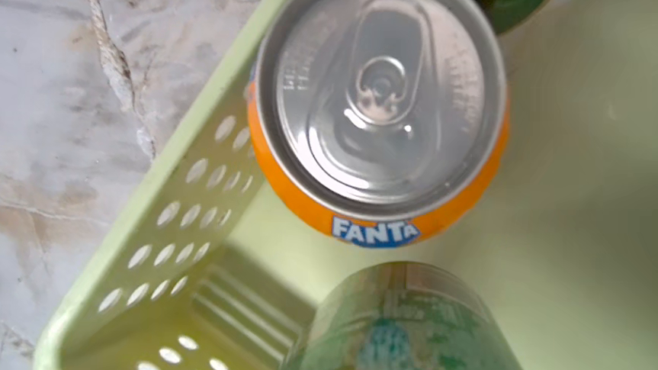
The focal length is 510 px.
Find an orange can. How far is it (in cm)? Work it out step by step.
Pixel: (380, 96)
Edges: (248, 102), (507, 102)
Apparent span = 507 − 248 = 259 px
True span ≈ 5.6 cm
Distance = focal length × true span ÷ apparent span = 510 × 5.6 ÷ 259 = 11.0 cm
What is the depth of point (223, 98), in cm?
14.6
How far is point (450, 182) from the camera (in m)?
0.113
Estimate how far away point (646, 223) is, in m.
0.228
